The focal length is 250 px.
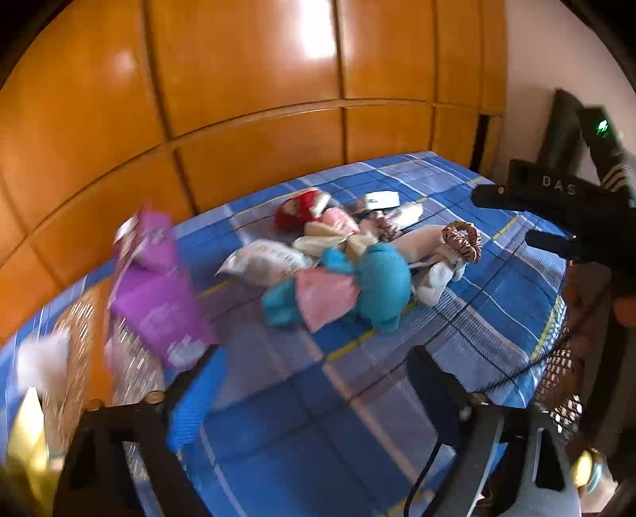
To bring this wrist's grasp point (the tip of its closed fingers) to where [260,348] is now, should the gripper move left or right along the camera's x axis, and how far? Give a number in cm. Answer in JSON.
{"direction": "left", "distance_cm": 5.6}

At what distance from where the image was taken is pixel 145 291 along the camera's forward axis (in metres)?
0.148

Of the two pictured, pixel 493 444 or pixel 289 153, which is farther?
pixel 289 153

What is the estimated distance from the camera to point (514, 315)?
22.9 cm

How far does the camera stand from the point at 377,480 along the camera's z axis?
0.465 feet

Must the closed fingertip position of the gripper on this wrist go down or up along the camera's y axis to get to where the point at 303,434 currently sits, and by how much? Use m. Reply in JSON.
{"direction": "down", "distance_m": 0.097}

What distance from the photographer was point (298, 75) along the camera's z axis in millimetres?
370

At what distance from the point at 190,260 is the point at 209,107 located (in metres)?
0.283

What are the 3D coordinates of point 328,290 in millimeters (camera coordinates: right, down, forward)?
(12, 11, 233)

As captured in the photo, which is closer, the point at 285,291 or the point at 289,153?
the point at 285,291

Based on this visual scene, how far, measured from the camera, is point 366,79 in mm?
438

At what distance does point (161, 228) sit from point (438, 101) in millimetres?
856

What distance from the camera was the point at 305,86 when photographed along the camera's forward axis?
15.55 inches

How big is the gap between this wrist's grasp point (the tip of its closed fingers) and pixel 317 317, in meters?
0.105

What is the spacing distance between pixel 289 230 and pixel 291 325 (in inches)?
6.77

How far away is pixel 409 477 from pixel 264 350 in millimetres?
184

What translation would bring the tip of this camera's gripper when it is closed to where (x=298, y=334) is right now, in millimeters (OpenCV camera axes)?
(-18, 24, 119)

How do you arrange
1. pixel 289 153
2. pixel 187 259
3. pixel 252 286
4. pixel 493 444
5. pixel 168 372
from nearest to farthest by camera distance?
pixel 493 444 < pixel 168 372 < pixel 252 286 < pixel 187 259 < pixel 289 153

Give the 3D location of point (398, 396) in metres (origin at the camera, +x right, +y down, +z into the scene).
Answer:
(0.074, 0.106, 0.193)

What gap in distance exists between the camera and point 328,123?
1.587 feet

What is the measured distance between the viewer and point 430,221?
37.9cm

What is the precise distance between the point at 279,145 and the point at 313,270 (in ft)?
1.174

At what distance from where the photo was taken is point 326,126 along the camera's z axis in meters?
0.485

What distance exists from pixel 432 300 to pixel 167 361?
28.5cm

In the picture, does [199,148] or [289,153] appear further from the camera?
[289,153]

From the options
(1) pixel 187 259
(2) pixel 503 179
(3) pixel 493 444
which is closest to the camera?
(3) pixel 493 444

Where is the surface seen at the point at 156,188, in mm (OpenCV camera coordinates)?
(-304, -171, 372)
